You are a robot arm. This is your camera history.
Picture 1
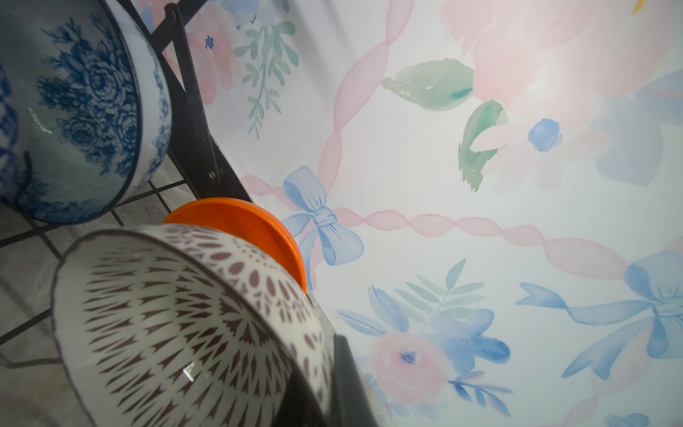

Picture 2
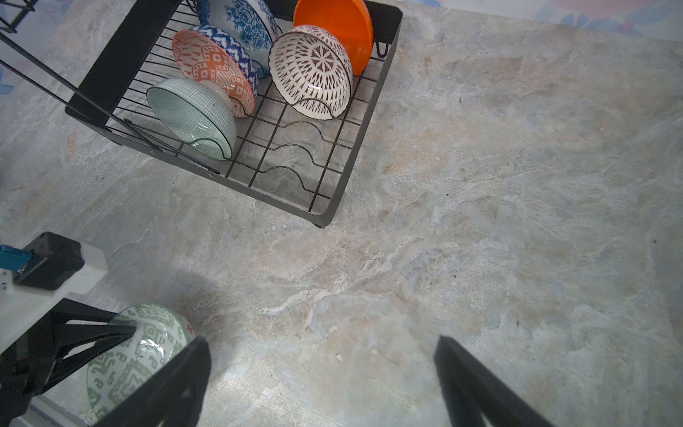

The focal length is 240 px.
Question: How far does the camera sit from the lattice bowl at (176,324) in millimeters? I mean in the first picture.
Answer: 123

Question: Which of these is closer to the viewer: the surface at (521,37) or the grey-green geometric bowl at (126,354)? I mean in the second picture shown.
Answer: grey-green geometric bowl at (126,354)

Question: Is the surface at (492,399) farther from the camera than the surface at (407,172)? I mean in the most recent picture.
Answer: no

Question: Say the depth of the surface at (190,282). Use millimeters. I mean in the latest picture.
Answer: 327

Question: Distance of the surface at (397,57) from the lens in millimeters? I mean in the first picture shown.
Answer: 249

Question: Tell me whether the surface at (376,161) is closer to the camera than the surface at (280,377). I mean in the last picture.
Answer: no

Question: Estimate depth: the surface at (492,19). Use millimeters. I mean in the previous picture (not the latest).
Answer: 224

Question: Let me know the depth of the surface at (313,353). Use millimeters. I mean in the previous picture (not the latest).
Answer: 66

